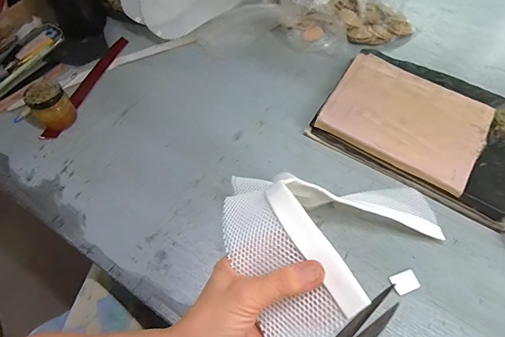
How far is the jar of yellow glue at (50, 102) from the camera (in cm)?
56.0
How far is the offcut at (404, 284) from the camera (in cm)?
44.0
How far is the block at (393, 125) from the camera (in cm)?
51.8
